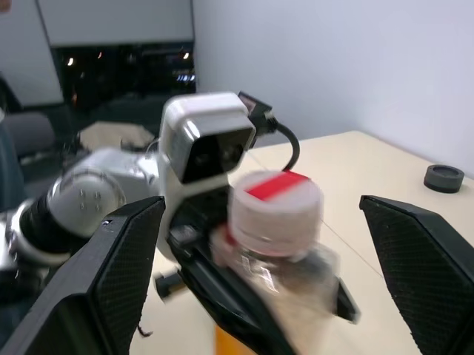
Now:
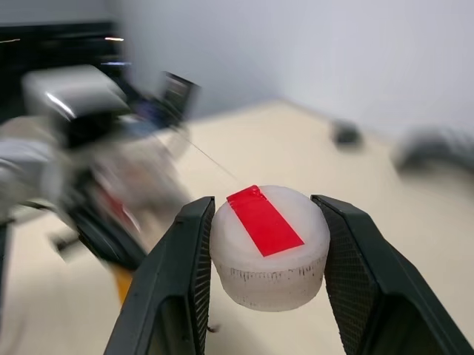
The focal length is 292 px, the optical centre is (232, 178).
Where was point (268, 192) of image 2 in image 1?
moved
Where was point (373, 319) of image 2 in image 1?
on the gripper
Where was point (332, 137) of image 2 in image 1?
[426, 179]
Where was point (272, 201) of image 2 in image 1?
moved
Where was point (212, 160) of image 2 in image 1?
hidden
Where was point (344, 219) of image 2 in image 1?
on the gripper
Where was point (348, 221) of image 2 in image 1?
on the gripper
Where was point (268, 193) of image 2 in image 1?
moved
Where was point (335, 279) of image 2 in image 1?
on the gripper
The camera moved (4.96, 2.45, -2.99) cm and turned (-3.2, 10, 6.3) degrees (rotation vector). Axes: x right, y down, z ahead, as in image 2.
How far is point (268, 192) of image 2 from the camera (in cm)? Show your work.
Match in image 1: it moved, so can't triangulate
Depth ≈ 9.5 cm
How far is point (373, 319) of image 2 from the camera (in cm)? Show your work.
Match in image 1: it moves with the camera, so can't triangulate
Depth ≈ 6.1 cm
